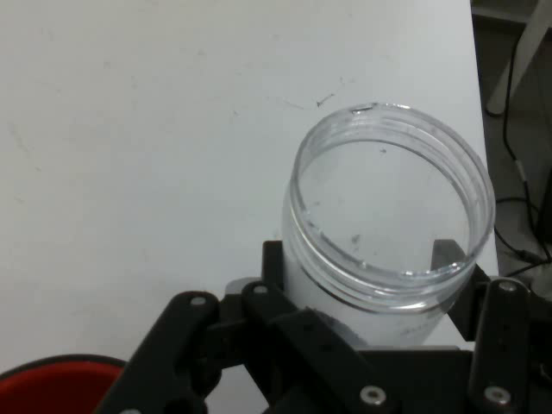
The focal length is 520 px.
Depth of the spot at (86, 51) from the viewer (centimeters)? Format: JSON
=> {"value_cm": 49.1}
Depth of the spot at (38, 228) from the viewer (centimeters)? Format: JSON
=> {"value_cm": 38.7}
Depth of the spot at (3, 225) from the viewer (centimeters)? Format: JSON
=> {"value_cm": 38.7}
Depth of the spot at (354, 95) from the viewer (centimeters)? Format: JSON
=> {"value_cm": 47.4}
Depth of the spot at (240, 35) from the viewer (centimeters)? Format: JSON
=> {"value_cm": 51.2}
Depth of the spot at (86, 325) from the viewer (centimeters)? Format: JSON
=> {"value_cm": 34.9}
